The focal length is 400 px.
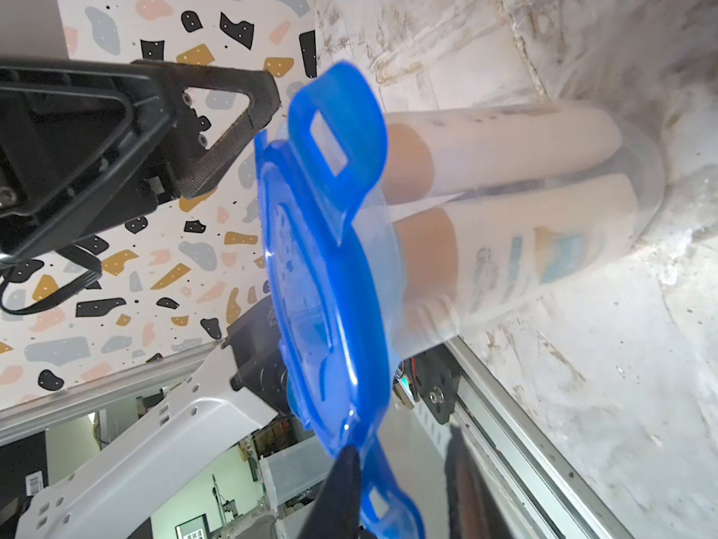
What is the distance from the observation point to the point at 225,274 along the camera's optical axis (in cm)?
68.2

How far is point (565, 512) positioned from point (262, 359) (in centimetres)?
23.5

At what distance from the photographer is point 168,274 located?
643 millimetres

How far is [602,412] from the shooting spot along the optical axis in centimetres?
20.9

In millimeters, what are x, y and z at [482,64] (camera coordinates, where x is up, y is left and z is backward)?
(114, -74, -225)

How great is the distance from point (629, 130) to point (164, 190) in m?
0.223

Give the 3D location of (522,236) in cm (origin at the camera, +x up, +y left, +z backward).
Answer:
(1.1, -5.6, -13.1)

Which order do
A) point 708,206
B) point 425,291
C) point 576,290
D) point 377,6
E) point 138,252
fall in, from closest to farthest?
point 425,291 < point 708,206 < point 576,290 < point 377,6 < point 138,252

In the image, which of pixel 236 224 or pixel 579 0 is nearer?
pixel 579 0

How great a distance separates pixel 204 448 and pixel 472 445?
0.216 m

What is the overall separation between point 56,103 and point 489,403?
299 mm

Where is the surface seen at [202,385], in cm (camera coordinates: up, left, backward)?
(-8.5, 12.4, -35.4)

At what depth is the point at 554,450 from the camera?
10.06 inches

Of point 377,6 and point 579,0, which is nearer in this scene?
point 579,0

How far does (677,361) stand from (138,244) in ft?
2.053

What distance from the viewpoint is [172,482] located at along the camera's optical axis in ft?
1.162

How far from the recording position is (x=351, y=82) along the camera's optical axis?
7.6cm

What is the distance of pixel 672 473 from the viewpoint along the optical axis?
0.180 m

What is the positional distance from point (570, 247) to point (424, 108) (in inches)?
7.25

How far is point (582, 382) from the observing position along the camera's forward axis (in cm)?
21.7

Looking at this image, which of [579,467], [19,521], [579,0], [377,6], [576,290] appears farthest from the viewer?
[19,521]

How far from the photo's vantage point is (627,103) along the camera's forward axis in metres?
0.154

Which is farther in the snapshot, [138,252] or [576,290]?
[138,252]
